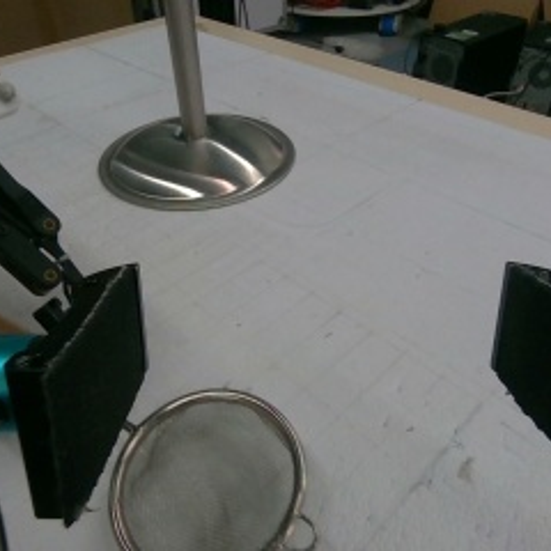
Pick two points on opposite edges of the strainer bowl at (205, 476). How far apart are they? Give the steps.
Actual size: about 7.1 cm
Opposite edges: (115, 469), (304, 469)
Size in the image = 304 - 115 = 189 px
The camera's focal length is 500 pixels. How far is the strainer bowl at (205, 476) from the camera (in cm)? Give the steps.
Depth = focal length * actual size / size in the image = 500 * 7.1 / 189 = 18.8 cm
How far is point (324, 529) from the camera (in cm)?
17.4
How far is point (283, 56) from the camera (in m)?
0.582
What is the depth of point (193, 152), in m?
0.371
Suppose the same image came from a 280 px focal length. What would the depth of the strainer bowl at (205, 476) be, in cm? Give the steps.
Depth = focal length * actual size / size in the image = 280 * 7.1 / 189 = 10.5 cm
